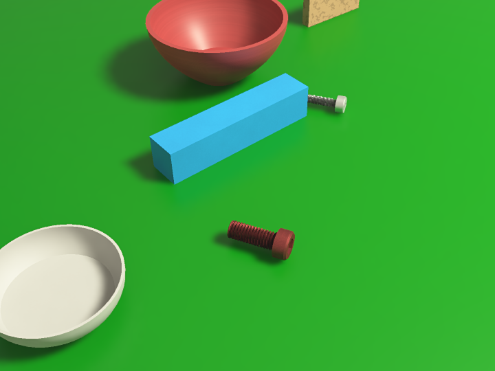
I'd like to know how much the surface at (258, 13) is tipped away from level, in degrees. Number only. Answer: 66
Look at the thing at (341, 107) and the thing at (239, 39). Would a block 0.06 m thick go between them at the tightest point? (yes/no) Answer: No.
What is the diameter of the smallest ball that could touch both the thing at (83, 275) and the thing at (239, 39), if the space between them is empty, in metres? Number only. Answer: 0.14
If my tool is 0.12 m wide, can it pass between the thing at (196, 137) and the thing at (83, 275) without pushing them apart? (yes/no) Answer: No.
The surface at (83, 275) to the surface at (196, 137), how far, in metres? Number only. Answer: 0.10
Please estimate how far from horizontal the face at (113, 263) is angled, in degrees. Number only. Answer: 60
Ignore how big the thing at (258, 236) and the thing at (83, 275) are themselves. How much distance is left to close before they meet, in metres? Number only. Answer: 0.06
